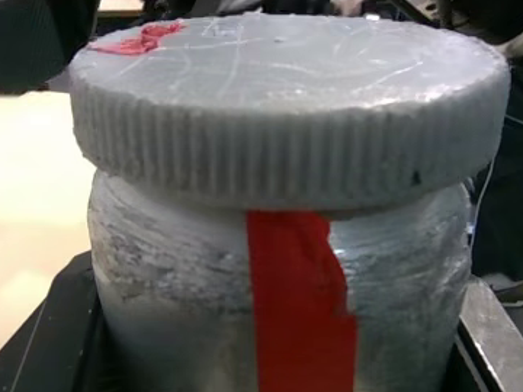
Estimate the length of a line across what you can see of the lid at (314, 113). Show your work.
True size ≈ 4.6 cm
Opposite edges: (72, 108), (503, 117)
Apparent size = √((503 − 72)² + (117 − 108)²) = 431 px
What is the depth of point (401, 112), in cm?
5.4
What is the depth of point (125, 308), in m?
0.07
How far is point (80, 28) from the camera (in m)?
0.17
